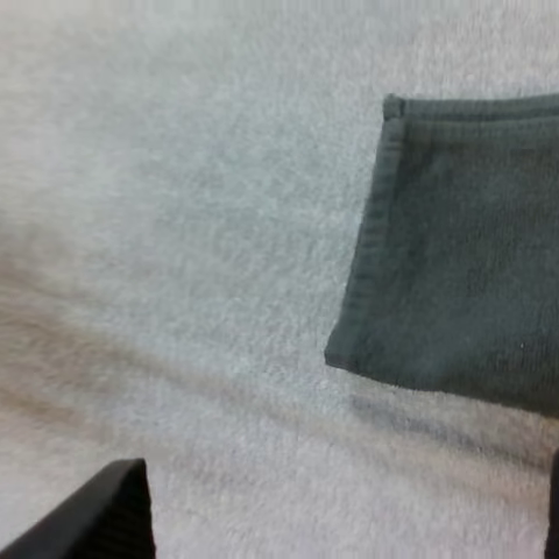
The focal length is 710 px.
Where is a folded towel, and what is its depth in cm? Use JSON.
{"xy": [508, 257], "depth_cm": 36.6}
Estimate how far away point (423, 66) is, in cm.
41.5
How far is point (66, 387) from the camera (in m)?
0.489
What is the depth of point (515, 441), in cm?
36.0
